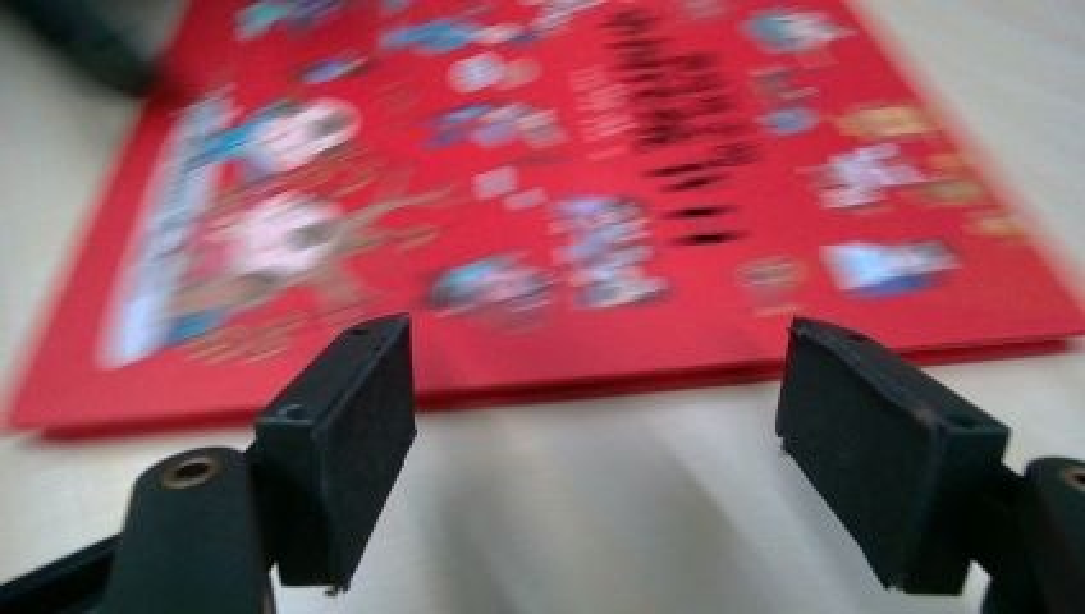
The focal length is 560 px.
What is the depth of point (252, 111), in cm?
16.5
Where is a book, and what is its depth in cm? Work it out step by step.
Pixel: (577, 193)
Edges: (95, 220), (959, 141)
Size in the image = √((959 - 95)² + (220 - 141)²) = 868 px
Actual size ≈ 24.3 cm
Distance from the camera = focal length · actual size / size in the image = 560 · 24.3 / 868 = 15.7 cm
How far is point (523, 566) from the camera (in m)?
0.108
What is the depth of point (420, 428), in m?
0.123
